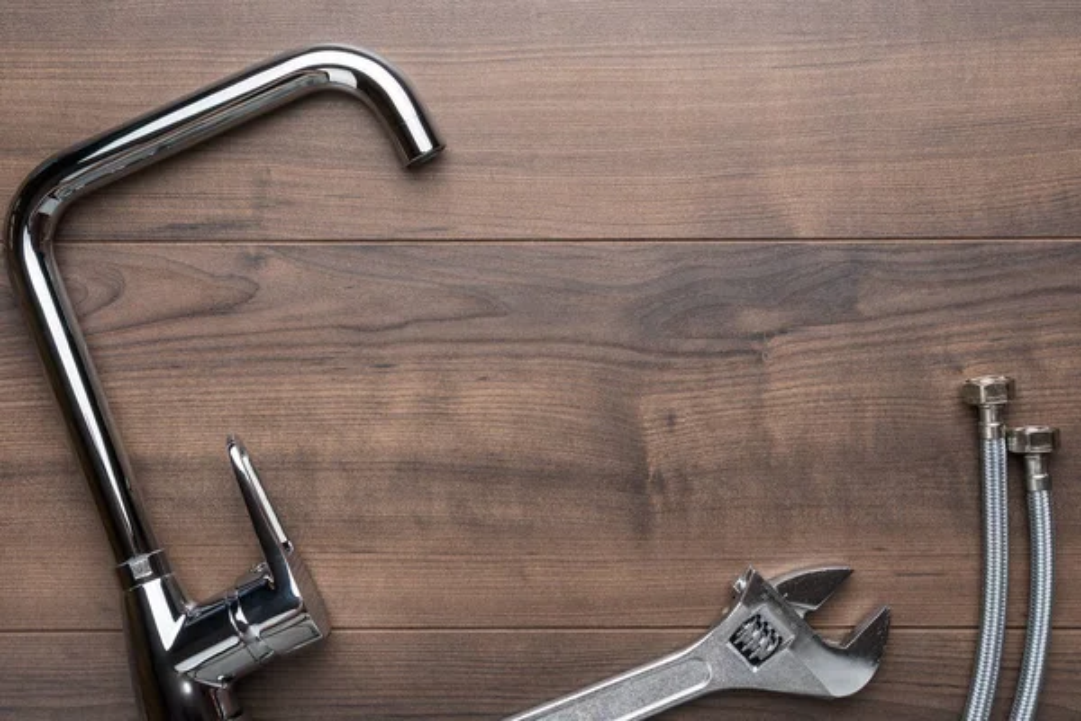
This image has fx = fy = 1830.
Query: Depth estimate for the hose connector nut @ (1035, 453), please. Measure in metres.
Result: 0.888 metres
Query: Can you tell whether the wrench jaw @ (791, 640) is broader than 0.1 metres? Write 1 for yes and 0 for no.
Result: 0
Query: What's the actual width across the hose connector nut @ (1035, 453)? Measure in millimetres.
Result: 24 millimetres
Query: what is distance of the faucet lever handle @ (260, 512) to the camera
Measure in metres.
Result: 0.856 metres
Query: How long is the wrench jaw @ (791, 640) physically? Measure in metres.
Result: 0.086 metres
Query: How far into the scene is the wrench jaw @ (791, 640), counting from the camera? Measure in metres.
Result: 0.885 metres
